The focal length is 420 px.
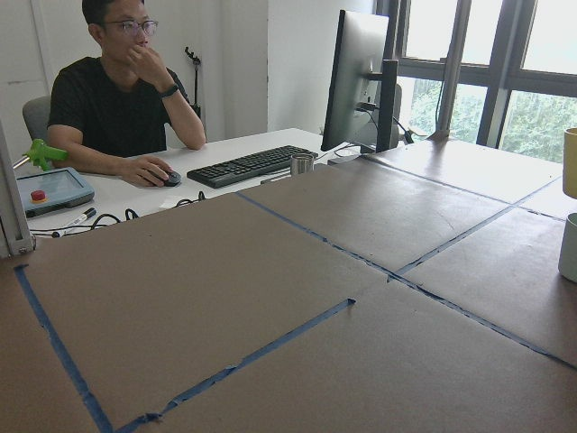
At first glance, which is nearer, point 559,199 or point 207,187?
point 559,199

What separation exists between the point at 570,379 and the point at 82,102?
1374mm

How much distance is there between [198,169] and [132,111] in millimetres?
341

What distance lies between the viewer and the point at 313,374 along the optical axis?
41.7cm

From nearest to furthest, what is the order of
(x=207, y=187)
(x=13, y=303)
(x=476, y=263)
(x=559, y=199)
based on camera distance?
(x=13, y=303) < (x=476, y=263) < (x=559, y=199) < (x=207, y=187)

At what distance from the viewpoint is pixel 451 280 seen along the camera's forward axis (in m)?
0.577

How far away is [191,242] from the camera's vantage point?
2.173ft

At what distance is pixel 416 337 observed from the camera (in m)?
0.470

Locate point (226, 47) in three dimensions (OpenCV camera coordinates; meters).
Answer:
(-0.356, -0.983, 2.403)

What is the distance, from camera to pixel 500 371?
1.394 feet

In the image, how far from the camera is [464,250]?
65.6 cm

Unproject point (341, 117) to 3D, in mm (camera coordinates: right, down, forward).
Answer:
(129, -250, 1038)

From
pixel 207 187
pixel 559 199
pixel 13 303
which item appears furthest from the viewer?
pixel 207 187

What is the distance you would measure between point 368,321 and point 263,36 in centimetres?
202.9

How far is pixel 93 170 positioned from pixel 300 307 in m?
0.924

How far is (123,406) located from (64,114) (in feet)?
3.714

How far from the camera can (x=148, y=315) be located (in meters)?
0.495

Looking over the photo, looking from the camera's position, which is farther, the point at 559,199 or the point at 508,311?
the point at 559,199

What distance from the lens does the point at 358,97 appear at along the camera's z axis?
111.7cm

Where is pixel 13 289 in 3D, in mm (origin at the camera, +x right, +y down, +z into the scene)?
(-352, 90, 535)

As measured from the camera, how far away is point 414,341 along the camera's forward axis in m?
0.463

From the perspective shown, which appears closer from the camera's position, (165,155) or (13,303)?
(13,303)

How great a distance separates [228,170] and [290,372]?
2.829 feet
